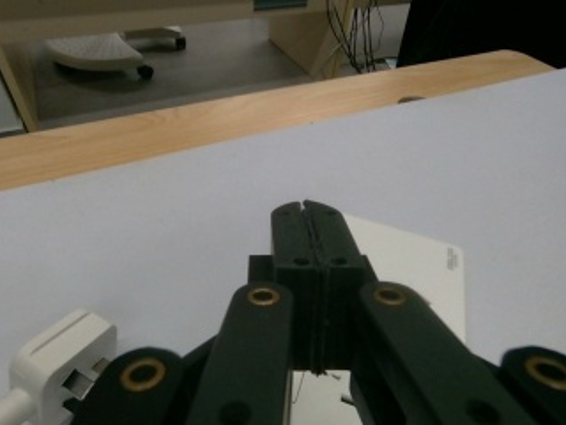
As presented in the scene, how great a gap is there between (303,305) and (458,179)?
9.69 inches

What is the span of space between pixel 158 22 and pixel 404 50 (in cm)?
82.9

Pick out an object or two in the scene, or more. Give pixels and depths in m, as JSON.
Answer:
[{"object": "plug", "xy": [62, 358], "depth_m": 0.130}]

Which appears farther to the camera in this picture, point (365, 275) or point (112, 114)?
point (112, 114)

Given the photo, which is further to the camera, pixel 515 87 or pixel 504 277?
pixel 515 87

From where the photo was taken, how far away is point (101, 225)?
224 mm

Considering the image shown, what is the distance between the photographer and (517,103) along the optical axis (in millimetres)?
380

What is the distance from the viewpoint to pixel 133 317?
0.185 metres

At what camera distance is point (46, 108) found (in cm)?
141.4

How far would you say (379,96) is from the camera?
1.338 ft

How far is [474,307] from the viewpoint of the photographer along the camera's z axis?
0.210 m

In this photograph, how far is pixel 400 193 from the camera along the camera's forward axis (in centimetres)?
27.1

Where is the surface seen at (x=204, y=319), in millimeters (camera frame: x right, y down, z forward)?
(-39, 53, 189)

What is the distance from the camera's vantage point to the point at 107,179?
0.252 m

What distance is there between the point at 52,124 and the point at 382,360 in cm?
157.4

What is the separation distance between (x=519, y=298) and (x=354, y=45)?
1515 millimetres

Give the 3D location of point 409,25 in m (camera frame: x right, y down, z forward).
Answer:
(0.420, -0.622, 1.294)
